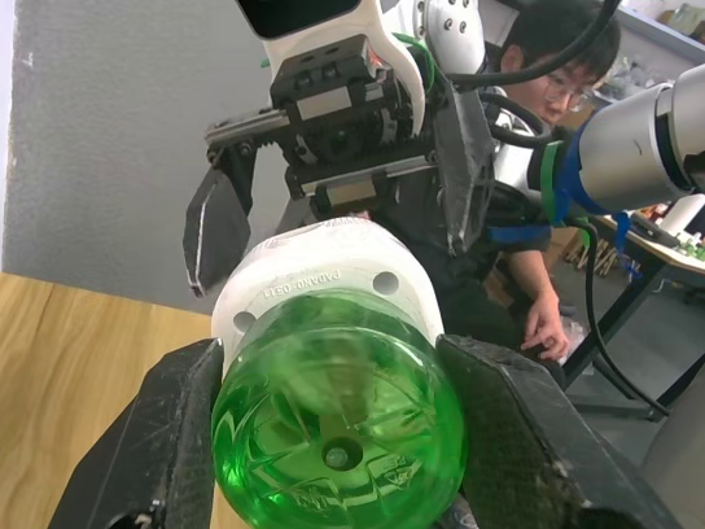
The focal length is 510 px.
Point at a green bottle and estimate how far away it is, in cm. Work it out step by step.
Position in the image: (340, 434)
Edges: (213, 423), (463, 423)
Apparent size = 463 - 213 = 250 px
Actual size ≈ 4.0 cm
Distance from the camera = focal length * actual size / apparent size = 510 * 4.0 / 250 = 8.2 cm
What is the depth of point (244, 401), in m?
0.082
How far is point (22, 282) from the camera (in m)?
0.518
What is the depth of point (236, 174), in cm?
19.4
